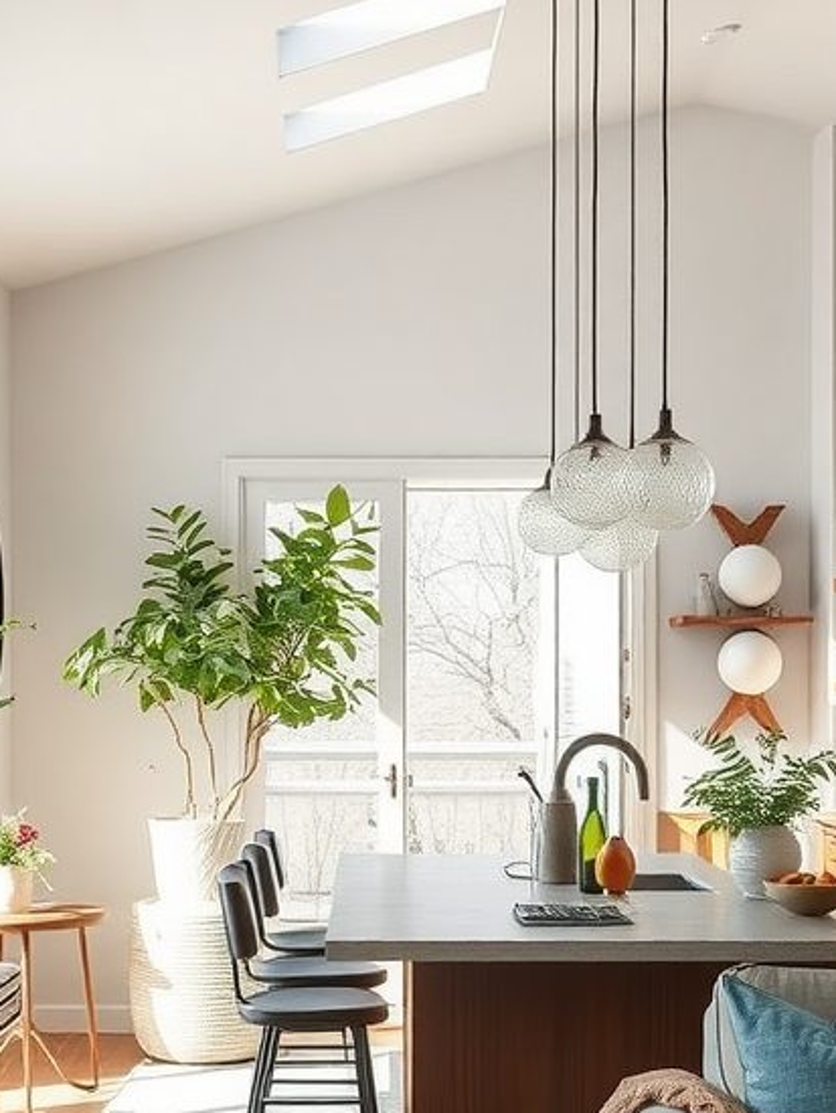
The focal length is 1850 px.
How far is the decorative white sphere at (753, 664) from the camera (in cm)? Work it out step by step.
Edges: (715, 664), (783, 664)
Actual span ~ 26.4 cm
Apparent span = 783 - 715 = 68 px
Depth = focal length * actual span / apparent span = 1850 * 26.4 / 68 = 718.2 cm
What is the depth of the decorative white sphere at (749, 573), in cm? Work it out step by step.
Edges: (717, 576), (782, 576)
Actual span ~ 25.4 cm
Apparent span = 782 - 717 = 65 px
Depth = focal length * actual span / apparent span = 1850 * 25.4 / 65 = 722.9 cm
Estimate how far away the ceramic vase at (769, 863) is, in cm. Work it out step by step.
Edges: (728, 861), (801, 861)
Actual span ~ 17.5 cm
Apparent span = 801 - 728 = 73 px
Depth = focal length * actual span / apparent span = 1850 * 17.5 / 73 = 443.5 cm
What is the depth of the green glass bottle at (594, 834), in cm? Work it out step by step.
Edges: (593, 776), (593, 893)
Actual span ~ 29.6 cm
Apparent span = 893 - 776 = 117 px
Depth = focal length * actual span / apparent span = 1850 * 29.6 / 117 = 468.0 cm
